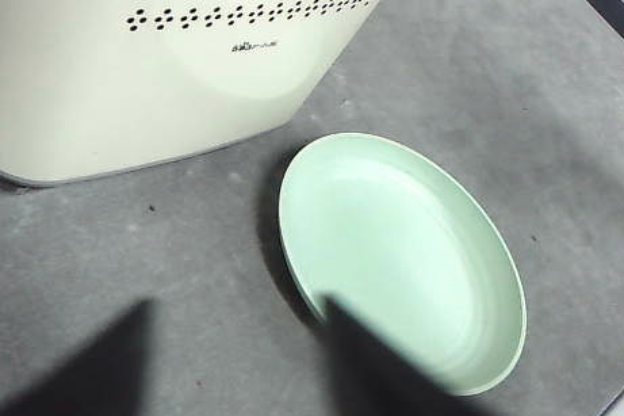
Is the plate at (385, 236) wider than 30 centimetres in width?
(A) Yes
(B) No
(B)

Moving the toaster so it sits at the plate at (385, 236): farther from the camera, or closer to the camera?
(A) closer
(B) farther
(B)

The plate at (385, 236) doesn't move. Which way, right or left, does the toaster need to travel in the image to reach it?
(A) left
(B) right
(B)

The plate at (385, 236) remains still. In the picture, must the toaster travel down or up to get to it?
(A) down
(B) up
(A)

